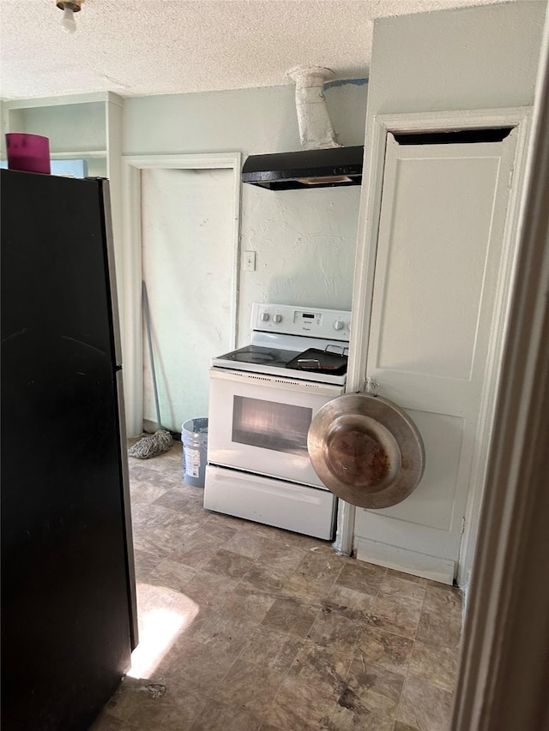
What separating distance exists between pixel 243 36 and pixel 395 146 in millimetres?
840

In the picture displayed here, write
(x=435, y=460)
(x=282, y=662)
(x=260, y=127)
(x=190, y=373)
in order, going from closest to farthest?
(x=282, y=662) < (x=435, y=460) < (x=260, y=127) < (x=190, y=373)

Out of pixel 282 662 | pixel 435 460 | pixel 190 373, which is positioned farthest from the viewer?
pixel 190 373

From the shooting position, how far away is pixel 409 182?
2.12m

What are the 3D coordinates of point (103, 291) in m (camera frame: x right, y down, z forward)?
(-0.50, -0.21, 1.48)

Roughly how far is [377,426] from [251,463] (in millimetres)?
824

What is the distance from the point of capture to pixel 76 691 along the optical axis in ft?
4.86

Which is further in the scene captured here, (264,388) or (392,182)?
(264,388)

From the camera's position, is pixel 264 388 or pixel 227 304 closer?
pixel 264 388

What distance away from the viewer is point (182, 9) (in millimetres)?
2010

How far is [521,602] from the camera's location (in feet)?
1.59

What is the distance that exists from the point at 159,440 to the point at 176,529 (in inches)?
41.7

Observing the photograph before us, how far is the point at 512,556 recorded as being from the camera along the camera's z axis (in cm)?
48

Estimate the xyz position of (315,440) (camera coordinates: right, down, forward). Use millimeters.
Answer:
(189, 350, 2355)

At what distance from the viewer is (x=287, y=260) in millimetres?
3096

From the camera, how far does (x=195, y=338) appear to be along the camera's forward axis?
3.67 metres

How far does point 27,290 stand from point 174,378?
2619 millimetres

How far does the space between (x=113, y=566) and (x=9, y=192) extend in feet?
3.79

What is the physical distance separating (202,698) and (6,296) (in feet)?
4.70

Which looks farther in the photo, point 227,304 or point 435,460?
point 227,304

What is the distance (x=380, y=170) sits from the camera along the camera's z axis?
2.16 meters

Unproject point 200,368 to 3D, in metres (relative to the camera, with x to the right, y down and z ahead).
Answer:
(-0.54, 0.02, 3.69)

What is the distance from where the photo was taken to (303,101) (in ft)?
8.78
